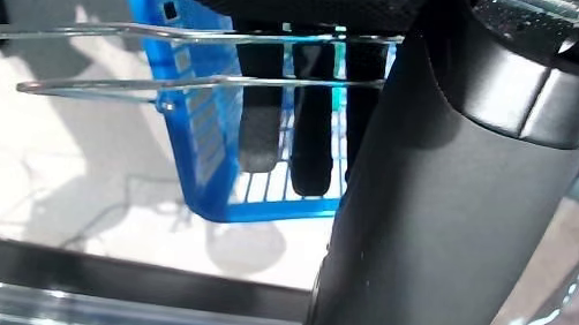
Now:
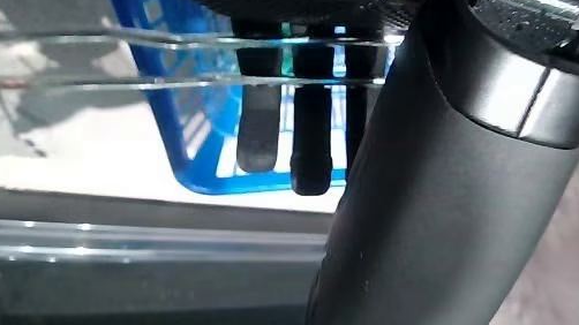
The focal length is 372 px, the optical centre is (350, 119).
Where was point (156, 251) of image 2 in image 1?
out of view
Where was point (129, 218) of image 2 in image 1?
[109, 285]
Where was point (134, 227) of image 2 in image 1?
[112, 297]
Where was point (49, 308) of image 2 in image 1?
out of view
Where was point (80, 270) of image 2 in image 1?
out of view
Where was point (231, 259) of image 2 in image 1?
out of view
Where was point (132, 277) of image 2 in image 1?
out of view
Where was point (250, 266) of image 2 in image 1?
out of view
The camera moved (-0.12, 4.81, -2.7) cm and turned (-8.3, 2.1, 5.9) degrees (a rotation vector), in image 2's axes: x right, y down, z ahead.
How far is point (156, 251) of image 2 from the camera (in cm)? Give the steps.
Same point in image 1: out of view, so can't triangulate
Depth: about 63.4 cm
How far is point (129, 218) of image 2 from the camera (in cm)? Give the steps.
Same point in image 1: (109, 285)
Lens distortion: small
Without the rotation = (109, 285) rotated by (8.3, -2.1, -5.9) degrees = (119, 250)
Shift in y = 250 - 218 = 32 px
Pixels from centre = 250 - 119 = 131 px
Depth = (focal length * move down - pixels from centre * move ahead) / shift = (372 * 4.81 - 131 * (-2.7)) / 32 = (1789.32 - (-353.7)) / 32 = 2143.02 / 32 = 67.0 cm
